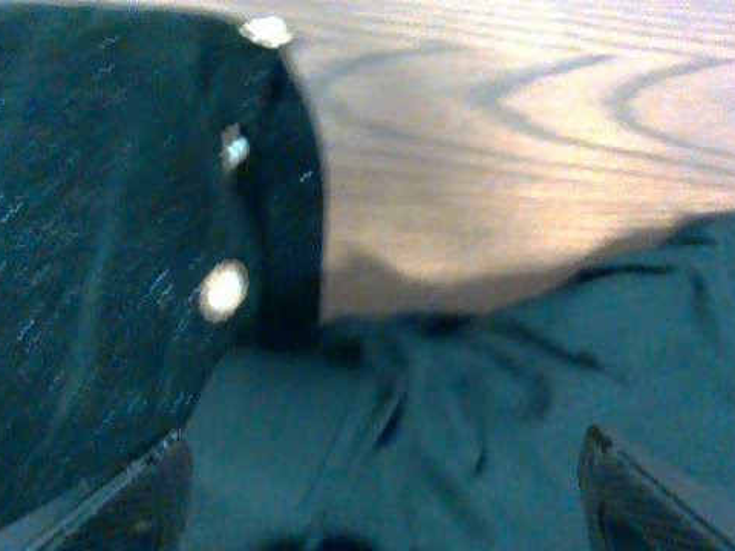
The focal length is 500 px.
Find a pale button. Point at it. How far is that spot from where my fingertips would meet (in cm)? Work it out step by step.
Where the fingertips would meet: at (371, 452), depth ~ 9.5 cm
Pale button: at (224, 288), depth ~ 22.3 cm
Forward = object depth - fingertip depth = 22.3 - 9.5 = 12.8 cm
Right of the fingertips ~ -6.7 cm
Down from the fingertips ~ -2.8 cm
Straight-line distance = sqrt(forward**2 + right**2 + down**2) = sqrt(12.8**2 + (-6.7)**2 + (-2.8)**2) = 14.7 cm
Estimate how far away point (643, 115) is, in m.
0.332
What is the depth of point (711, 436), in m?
0.284
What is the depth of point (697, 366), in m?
0.292
